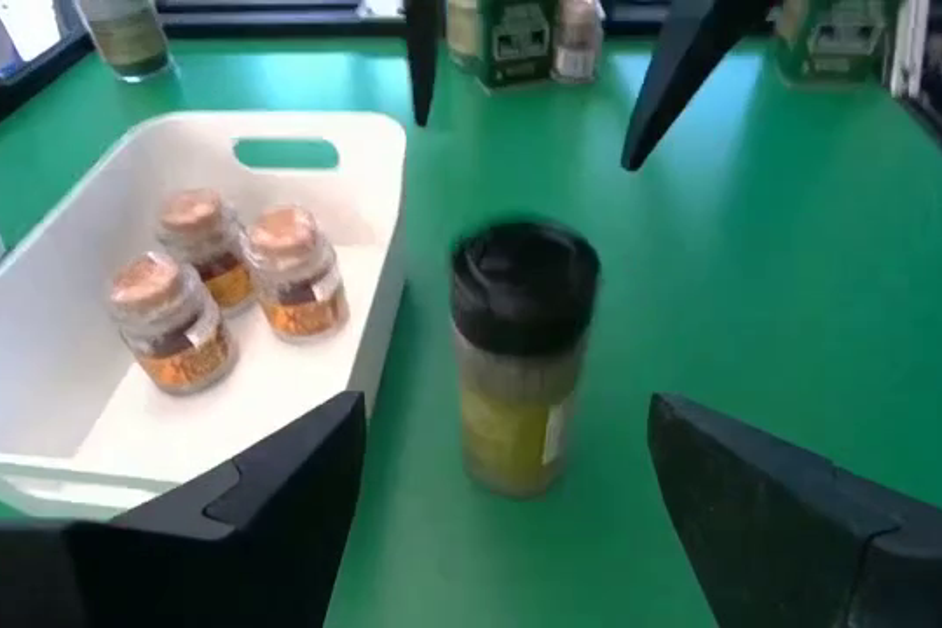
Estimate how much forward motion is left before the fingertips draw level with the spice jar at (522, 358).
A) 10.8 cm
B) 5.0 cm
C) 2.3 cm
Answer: B
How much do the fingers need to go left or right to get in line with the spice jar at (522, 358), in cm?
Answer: right by 1.3 cm
